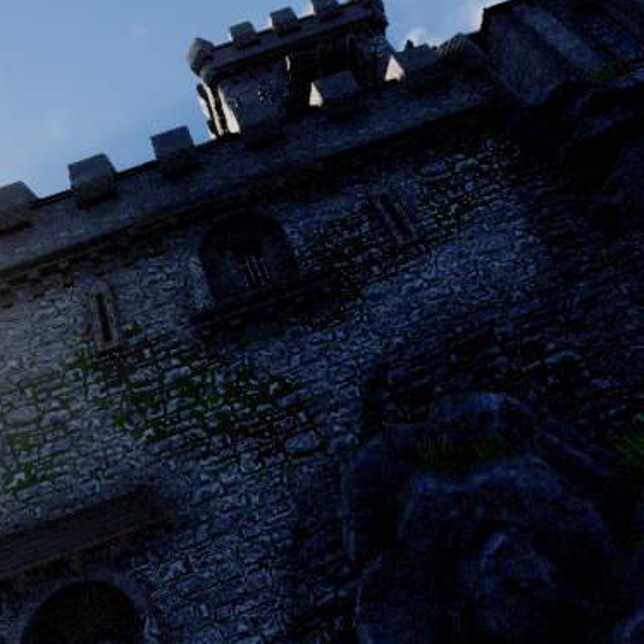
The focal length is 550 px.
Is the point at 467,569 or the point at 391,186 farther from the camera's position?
the point at 391,186

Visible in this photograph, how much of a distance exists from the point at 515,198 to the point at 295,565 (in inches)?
485

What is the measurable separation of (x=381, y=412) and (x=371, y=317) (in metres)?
2.92

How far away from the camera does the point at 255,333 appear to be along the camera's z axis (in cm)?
1545

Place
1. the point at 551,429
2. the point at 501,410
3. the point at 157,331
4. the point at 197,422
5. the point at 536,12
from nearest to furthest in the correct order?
1. the point at 501,410
2. the point at 551,429
3. the point at 197,422
4. the point at 157,331
5. the point at 536,12

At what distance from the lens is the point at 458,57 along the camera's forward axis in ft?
67.1

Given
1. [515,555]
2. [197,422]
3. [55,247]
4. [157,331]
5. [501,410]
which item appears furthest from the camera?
[55,247]

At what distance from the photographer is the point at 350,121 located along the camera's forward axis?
19368 millimetres

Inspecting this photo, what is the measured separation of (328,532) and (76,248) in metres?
12.0

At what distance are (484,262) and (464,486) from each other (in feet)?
28.5

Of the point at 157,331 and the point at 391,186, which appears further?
the point at 391,186

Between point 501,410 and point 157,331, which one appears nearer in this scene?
point 501,410

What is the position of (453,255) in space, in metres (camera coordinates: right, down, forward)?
(3.74, -1.87, 16.32)

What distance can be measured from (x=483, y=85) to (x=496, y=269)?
299 inches

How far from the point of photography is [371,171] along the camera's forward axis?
60.8 ft

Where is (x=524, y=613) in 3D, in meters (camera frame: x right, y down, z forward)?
(2.79, 4.06, 7.63)

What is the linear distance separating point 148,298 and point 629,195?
14009mm

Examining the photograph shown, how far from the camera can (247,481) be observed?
13.1 meters

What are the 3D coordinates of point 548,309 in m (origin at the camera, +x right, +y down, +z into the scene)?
(5.76, -0.30, 14.63)

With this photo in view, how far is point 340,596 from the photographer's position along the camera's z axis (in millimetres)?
10818

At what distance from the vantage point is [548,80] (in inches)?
805

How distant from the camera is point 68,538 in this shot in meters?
12.2

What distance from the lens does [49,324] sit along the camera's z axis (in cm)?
1628
